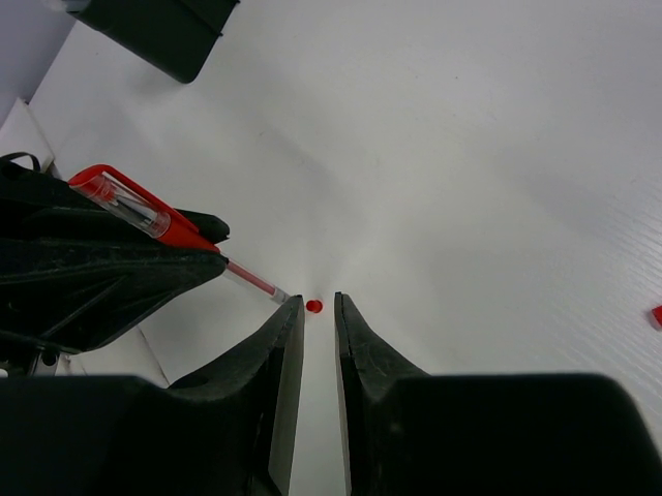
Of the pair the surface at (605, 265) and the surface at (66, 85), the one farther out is the surface at (66, 85).
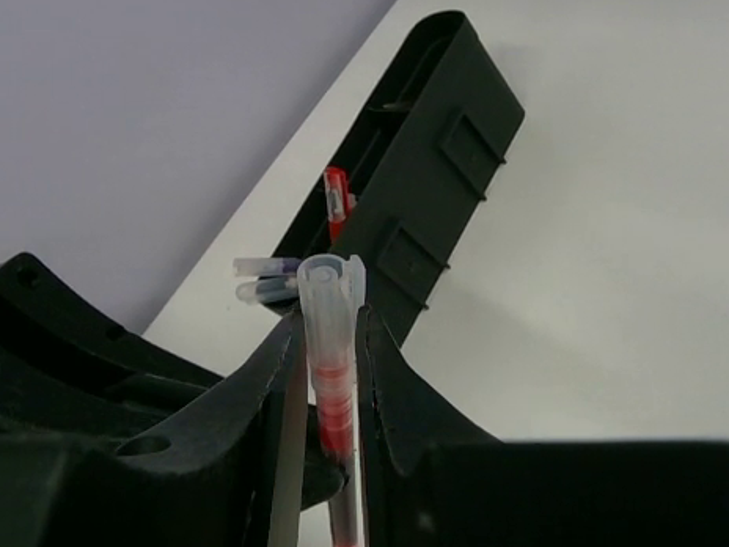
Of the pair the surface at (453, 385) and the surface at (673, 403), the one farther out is the surface at (453, 385).
